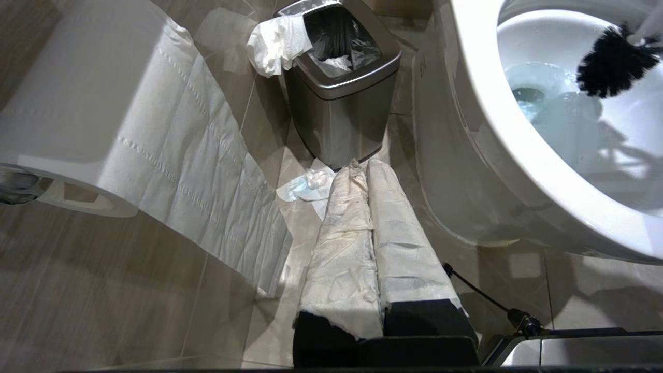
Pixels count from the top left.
Point to a toilet roll, then give the depth in cm.

column 103, row 119, 15.1 cm

Depth ordering question: the surface at column 579, row 230 in front of the surface at column 617, row 199 relative to the camera?

Yes.

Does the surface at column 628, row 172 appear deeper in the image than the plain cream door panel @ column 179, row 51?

No plain cream door panel in this image.

